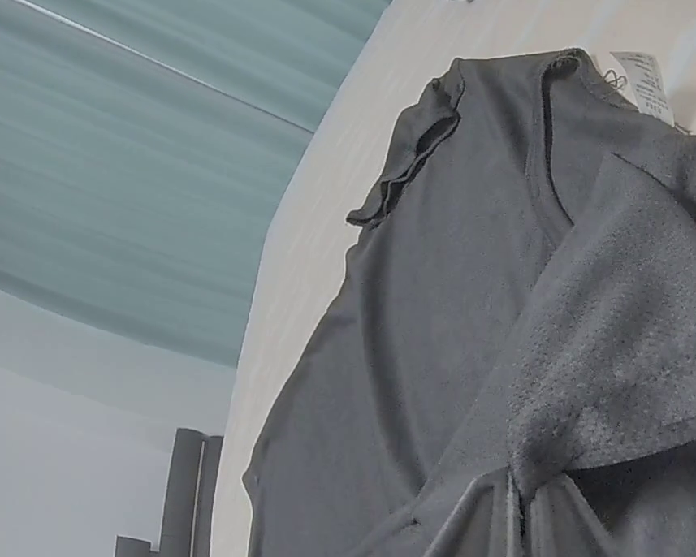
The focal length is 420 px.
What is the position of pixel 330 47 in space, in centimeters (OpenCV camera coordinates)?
(-11.1, -86.5, 152.8)

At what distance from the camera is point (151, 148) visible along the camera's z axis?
6.040 feet

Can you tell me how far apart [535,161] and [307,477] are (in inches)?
12.39

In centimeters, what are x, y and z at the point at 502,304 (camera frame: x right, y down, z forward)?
(6.7, 1.2, 17.8)

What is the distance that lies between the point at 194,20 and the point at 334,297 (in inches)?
60.32

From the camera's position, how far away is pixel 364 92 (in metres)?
0.777

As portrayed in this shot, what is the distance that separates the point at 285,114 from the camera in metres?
1.720

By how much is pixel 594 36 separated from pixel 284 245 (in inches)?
32.94

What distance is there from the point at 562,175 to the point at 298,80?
1.656m

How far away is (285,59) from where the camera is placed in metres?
1.572

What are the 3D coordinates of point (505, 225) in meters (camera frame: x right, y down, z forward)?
(0.075, -0.026, 0.192)

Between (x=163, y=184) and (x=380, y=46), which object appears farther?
(x=163, y=184)

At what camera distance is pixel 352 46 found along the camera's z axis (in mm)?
1520

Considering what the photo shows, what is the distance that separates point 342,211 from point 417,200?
0.797 feet

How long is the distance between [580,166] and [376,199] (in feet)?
0.705

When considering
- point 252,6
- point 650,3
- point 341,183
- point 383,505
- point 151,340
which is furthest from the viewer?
point 151,340

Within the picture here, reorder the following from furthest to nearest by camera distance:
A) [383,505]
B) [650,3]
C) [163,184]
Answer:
[163,184], [383,505], [650,3]

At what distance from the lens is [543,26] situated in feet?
0.748

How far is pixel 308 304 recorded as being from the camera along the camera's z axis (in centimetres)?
56.1

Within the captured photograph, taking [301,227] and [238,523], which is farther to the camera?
[301,227]

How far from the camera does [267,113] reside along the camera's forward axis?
5.674 feet

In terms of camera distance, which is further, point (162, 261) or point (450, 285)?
point (162, 261)

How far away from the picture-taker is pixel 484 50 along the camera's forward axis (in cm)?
30.4
